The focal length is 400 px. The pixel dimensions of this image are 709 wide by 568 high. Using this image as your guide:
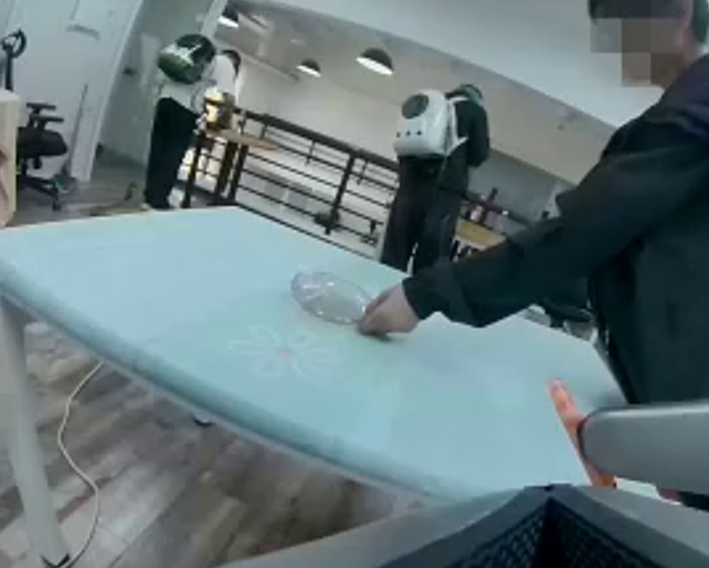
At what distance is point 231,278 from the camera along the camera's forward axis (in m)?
0.80

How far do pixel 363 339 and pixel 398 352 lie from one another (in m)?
0.06

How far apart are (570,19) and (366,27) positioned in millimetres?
1768

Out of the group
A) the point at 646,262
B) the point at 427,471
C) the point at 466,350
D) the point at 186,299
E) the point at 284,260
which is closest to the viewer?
the point at 427,471

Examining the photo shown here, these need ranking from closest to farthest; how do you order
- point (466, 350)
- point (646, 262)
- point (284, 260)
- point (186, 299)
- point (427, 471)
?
point (427, 471)
point (646, 262)
point (186, 299)
point (466, 350)
point (284, 260)

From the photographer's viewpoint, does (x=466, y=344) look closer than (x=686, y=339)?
No

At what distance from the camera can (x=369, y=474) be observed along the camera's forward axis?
1.511 feet

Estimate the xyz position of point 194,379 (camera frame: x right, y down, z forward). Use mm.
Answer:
(-197, 110, 512)

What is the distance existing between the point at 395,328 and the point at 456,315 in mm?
109

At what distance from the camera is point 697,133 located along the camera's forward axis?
1.425 feet

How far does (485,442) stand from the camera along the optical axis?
50.0 cm

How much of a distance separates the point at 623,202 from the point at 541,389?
15.04 inches

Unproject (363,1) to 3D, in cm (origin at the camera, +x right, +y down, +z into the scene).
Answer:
(-10.5, -246.0, 328.5)

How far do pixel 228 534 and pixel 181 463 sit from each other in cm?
32.9

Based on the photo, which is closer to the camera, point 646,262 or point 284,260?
point 646,262

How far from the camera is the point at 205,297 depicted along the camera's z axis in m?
0.70

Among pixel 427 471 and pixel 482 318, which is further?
pixel 482 318

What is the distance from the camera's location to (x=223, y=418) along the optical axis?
50.3 centimetres

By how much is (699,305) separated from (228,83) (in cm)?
318.2

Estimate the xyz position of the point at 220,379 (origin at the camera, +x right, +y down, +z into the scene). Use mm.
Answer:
(-166, 112, 517)

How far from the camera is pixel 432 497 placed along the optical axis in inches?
17.08

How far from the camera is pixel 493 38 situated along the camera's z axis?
3003mm

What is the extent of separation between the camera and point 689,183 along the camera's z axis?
1.497ft
